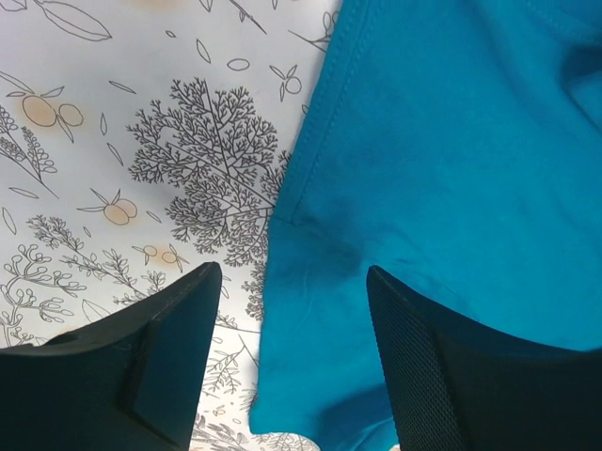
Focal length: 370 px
Operator: What's the 3D distance the spot at pixel <87, 163> to the spot at pixel <128, 186>?
Robot: Approx. 1.7 cm
Operator: What's nearer the camera in this picture, the spot at pixel <101, 288> or the spot at pixel <332, 136>?
Robot: The spot at pixel <332, 136>
Operator: In terms of depth, which comes first from the camera: the spot at pixel <520, 194> or the spot at pixel <104, 386>?
Robot: The spot at pixel <104, 386>
Operator: is the spot at pixel <299, 115> further away than 7 cm from cam
Reply YES or NO.
Robot: YES
Operator: Estimate depth: the spot at pixel <87, 163>.
Robot: Approx. 14.5 cm
Operator: In the actual world, the spot at pixel <104, 386> is how far from the spot at pixel <520, 194>?
Robot: Approx. 16.6 cm
Operator: In the actual world, the spot at pixel <101, 288> is how far from the spot at pixel <332, 136>?
Robot: Approx. 13.6 cm
